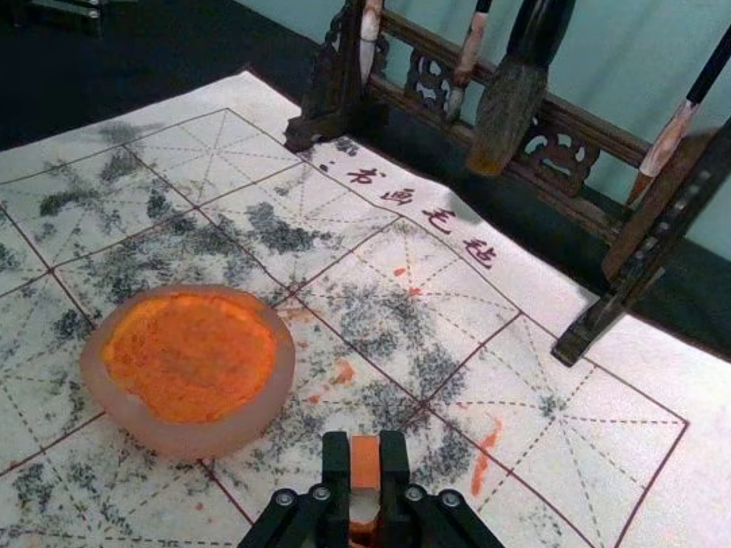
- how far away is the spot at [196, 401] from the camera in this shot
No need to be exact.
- 23 cm
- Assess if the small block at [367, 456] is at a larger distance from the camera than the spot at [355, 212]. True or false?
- False
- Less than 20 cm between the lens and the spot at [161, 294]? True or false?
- False
